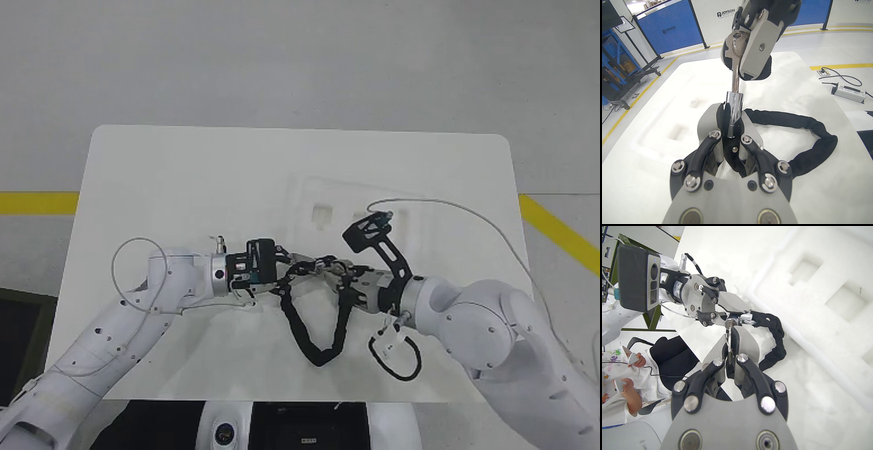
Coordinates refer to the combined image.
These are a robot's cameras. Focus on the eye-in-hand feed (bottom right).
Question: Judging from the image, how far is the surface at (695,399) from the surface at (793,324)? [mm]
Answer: 195 mm.

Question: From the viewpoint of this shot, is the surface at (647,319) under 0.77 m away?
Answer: No.

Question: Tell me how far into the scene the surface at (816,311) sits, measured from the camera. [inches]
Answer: 6.6 in.

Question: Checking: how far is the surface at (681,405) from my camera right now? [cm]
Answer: 6.2 cm.

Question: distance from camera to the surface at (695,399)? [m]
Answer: 0.059 m.

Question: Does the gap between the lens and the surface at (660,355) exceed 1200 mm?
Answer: No.

